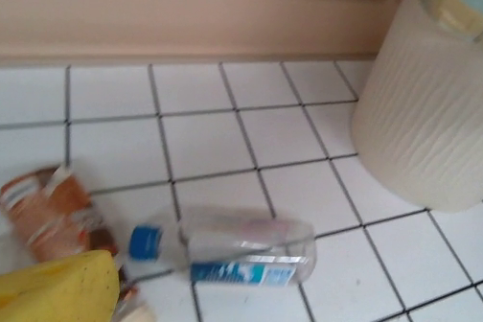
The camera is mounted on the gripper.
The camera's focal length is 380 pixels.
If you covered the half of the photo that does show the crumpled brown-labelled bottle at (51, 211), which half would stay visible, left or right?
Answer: Right
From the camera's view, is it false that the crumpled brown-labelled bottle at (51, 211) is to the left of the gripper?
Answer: No
